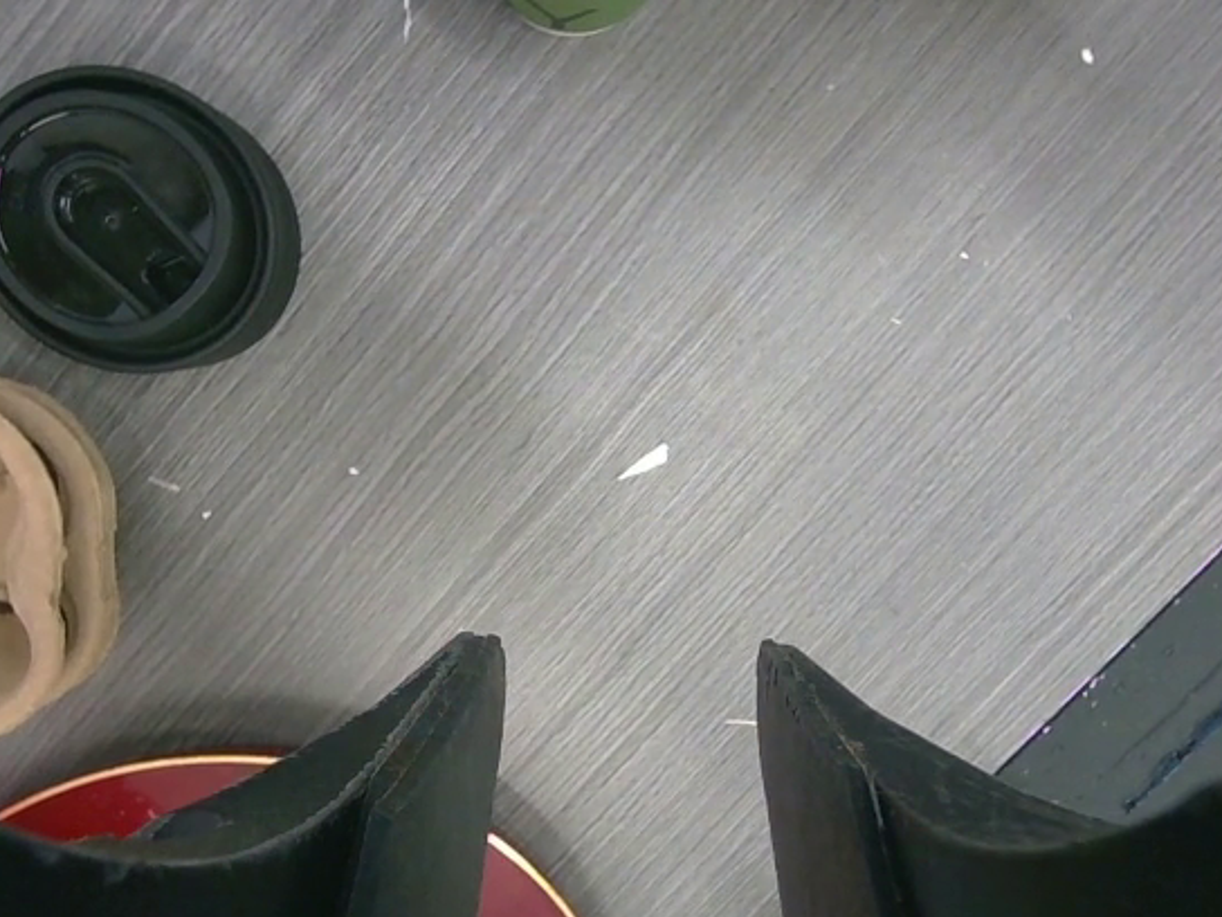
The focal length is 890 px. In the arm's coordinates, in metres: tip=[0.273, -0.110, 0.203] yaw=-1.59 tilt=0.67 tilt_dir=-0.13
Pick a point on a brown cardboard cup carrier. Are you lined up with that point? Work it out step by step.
Brown cardboard cup carrier: pixel (23, 605)
Where the gripper would land, going straight down: (586, 485)
Offset right in the image ≈ -0.161 m
Offset up in the image ≈ -0.020 m
Image right, in the arm's axes = (cos(yaw), sin(yaw)) = (cos(-1.59), sin(-1.59)) = (-0.019, -1.000)
Image up, in the arm's axes = (-sin(yaw), cos(yaw)) = (1.000, -0.019)
Move = offset right × image right + offset up × image up = -0.161 × (-0.019, -1.000) + (-0.020) × (1.000, -0.019) = (-0.017, 0.161) m
Goal = tip + move = (0.273, -0.110) + (-0.017, 0.161) = (0.256, 0.051) m
Length of the move = √((-0.017)² + 0.161²) = 0.162 m
Lined up (within 0.02 m)? 0.162 ≥ 0.02, so no
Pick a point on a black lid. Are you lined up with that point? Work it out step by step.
Black lid: pixel (129, 223)
Where the gripper would land, going straight down: (586, 485)
Offset right in the image ≈ -0.135 m
Offset up in the image ≈ 0.086 m
Image right, in the arm's axes = (cos(yaw), sin(yaw)) = (cos(-1.59), sin(-1.59)) = (-0.019, -1.000)
Image up, in the arm's axes = (-sin(yaw), cos(yaw)) = (1.000, -0.019)
Move = offset right × image right + offset up × image up = -0.135 × (-0.019, -1.000) + 0.086 × (1.000, -0.019) = (0.089, 0.133) m
Goal = tip + move = (0.273, -0.110) + (0.089, 0.133) = (0.362, 0.023) m
Length of the move = √(0.089² + 0.133²) = 0.160 m
Lined up (within 0.02 m)? 0.160 ≥ 0.02, so no
